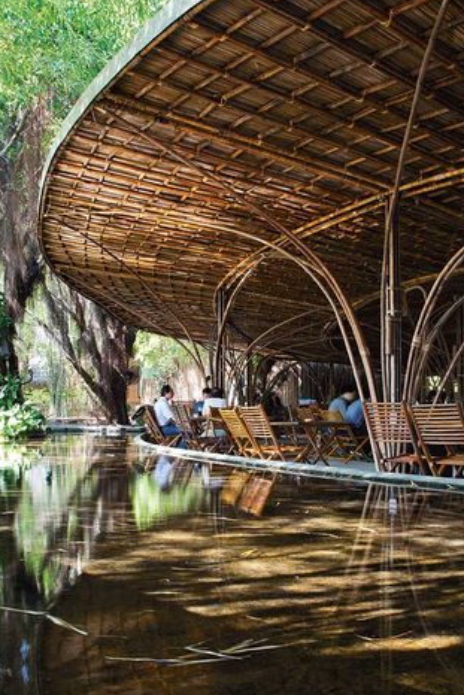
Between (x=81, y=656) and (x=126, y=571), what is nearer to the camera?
(x=81, y=656)

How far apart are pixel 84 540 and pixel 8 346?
15056 mm

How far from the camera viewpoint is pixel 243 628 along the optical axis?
2.47 metres

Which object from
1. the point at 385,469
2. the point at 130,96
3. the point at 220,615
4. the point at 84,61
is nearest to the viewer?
the point at 220,615

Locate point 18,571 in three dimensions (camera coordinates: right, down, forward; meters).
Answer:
(-1.02, 1.08, 3.45)

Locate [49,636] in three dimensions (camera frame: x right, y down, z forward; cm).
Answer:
(-63, 99, 244)

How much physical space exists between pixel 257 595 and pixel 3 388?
16.3m

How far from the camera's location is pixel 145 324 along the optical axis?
19.0m

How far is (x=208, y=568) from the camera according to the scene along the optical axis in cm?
344

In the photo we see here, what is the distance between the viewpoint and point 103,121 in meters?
6.99

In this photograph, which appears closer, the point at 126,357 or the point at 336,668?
the point at 336,668

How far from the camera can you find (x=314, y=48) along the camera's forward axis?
569cm

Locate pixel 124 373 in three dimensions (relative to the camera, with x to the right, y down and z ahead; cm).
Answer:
(-320, 81, 2176)

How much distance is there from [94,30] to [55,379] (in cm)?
1687

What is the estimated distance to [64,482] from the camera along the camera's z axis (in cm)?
770

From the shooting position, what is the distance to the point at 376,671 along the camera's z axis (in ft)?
6.61

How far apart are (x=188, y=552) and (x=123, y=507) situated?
198 cm

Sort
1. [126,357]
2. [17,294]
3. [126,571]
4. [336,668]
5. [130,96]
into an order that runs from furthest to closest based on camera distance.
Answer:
[126,357], [17,294], [130,96], [126,571], [336,668]

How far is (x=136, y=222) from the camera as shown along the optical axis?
33.9ft

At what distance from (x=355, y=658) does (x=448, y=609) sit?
690 millimetres

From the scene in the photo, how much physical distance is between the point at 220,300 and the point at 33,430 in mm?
6834

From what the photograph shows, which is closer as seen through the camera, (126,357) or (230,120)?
(230,120)

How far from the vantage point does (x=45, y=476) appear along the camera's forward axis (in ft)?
27.0
